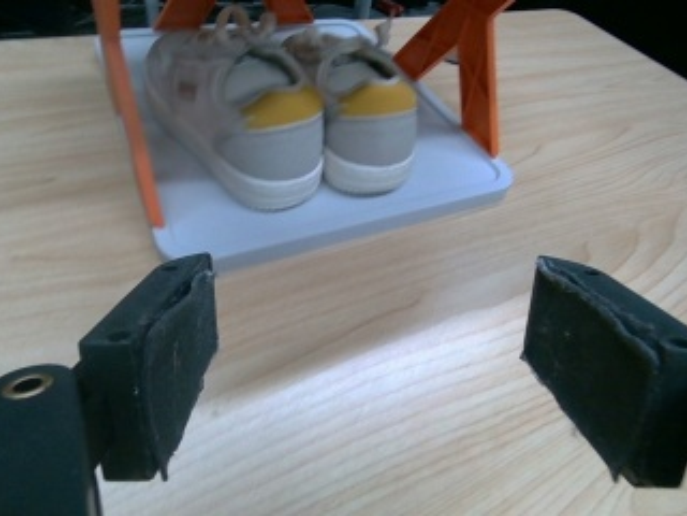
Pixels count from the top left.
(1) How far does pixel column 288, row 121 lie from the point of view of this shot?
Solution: 23.7 cm
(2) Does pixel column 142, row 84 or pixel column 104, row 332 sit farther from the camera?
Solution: pixel column 142, row 84
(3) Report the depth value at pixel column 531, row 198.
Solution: 33.5 cm
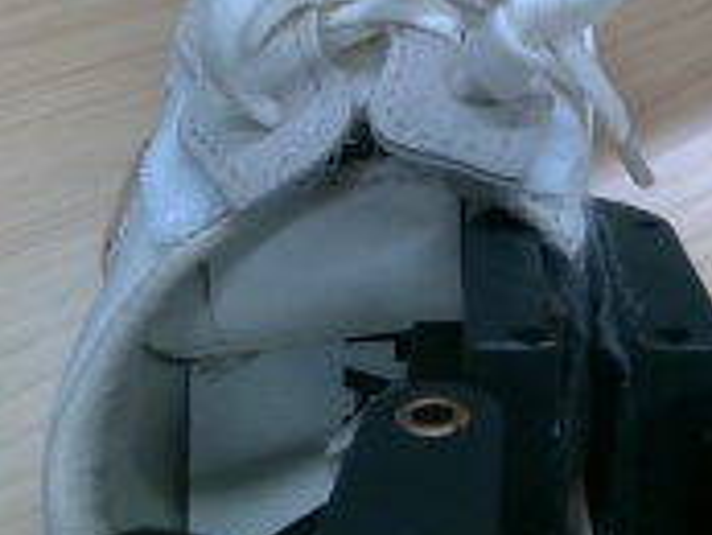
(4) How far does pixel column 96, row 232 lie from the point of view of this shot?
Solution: 20.3 cm
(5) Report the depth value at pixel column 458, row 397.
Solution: 7.4 cm
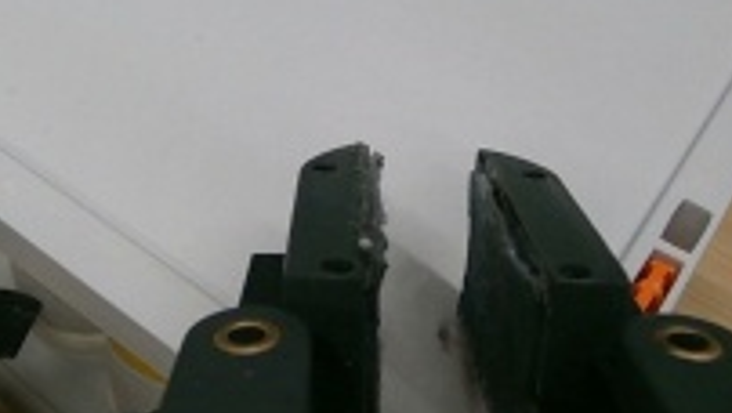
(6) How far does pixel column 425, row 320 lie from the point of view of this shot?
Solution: 9.6 cm
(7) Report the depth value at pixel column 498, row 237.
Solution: 8.5 cm
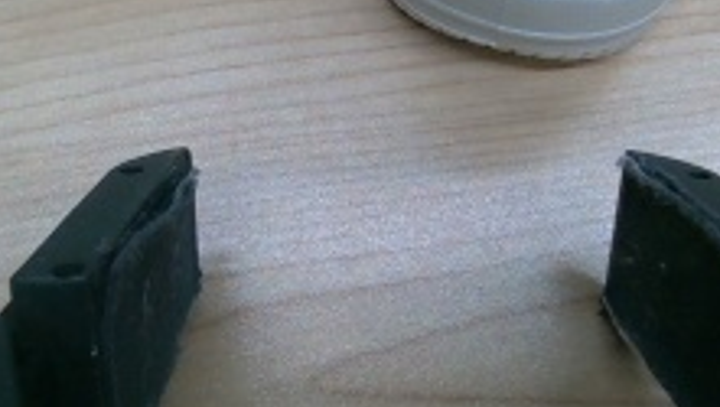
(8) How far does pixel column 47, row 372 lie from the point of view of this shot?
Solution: 6.4 cm
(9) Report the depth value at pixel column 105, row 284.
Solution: 6.5 cm
